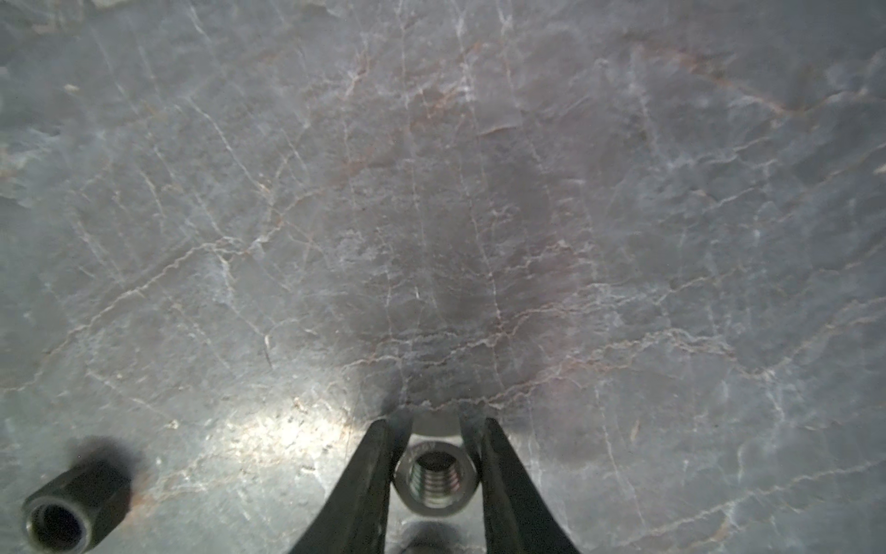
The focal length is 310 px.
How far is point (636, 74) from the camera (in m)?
0.08
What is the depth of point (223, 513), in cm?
10.2
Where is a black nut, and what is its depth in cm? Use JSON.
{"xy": [75, 510], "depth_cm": 8.9}
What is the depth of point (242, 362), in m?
0.10
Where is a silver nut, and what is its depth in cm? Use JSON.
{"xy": [435, 474], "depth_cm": 9.4}
